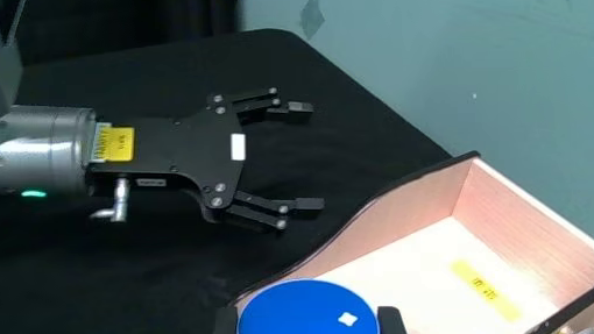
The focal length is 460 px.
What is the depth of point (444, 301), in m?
0.281
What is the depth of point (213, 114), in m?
0.313
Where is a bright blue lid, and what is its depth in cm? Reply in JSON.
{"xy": [306, 328], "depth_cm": 14.9}
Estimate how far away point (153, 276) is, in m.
0.388
